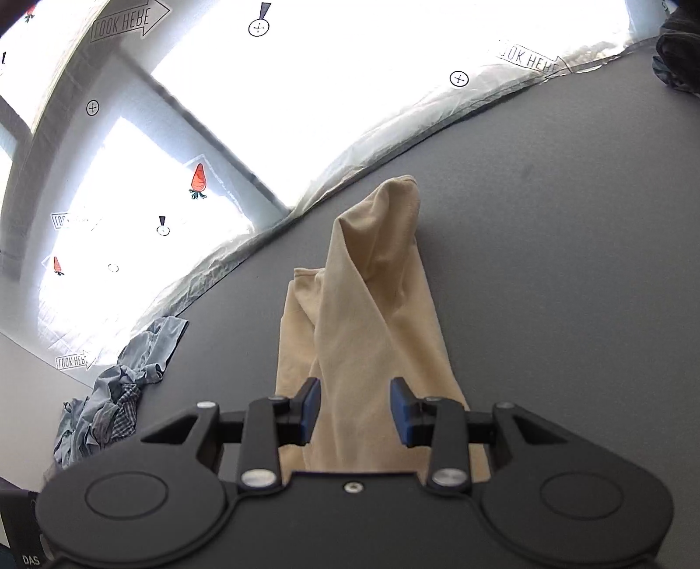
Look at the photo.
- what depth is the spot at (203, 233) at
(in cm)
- About 56.0 centimeters.
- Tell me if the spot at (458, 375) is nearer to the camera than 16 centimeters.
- No.
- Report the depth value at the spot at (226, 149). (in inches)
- About 16.9 inches.
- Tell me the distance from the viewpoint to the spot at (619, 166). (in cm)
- About 21.4 centimeters.
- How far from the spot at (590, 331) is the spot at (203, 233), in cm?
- About 61.0 centimeters.
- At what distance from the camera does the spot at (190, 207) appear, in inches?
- About 20.0 inches.
